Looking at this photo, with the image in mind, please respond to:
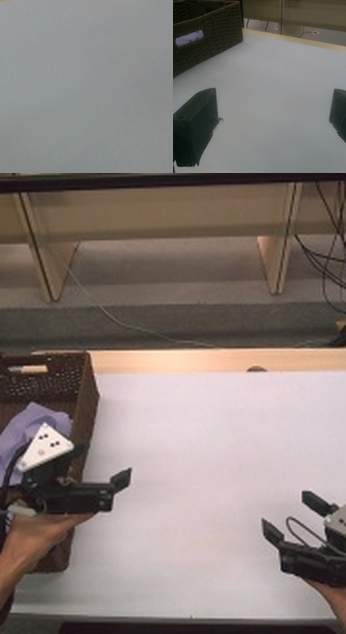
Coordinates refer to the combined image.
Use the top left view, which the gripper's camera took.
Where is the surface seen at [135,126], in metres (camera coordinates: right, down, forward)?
(0.052, 0.043, 0.336)

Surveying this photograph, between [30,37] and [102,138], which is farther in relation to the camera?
[30,37]

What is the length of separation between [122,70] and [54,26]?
0.406ft

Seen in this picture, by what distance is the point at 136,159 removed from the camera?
307 millimetres

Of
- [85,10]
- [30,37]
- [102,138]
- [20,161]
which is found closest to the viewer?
[20,161]

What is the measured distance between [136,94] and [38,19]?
0.190m

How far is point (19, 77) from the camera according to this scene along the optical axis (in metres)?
0.362

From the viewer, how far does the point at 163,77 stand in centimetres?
40.1

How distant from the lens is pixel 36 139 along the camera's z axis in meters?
0.304

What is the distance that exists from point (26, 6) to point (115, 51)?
0.163 m

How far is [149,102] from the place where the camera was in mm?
364

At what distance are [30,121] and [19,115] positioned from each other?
1.4cm

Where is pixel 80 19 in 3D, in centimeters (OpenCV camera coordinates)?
(-1.1, -10.3, 47.1)

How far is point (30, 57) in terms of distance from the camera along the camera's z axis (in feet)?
1.279

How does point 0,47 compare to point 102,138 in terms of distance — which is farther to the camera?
point 0,47

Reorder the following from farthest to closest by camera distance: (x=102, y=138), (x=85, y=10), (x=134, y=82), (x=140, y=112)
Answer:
(x=85, y=10) > (x=134, y=82) > (x=140, y=112) > (x=102, y=138)

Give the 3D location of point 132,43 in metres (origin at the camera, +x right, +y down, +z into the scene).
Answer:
(0.065, -0.062, 0.446)

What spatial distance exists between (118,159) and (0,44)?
21.4 centimetres

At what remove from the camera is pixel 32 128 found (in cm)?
31.3

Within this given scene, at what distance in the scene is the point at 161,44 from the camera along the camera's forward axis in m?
0.451

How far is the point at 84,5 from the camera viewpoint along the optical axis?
502 millimetres

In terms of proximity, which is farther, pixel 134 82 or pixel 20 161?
pixel 134 82

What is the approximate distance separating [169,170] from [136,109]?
0.078 meters
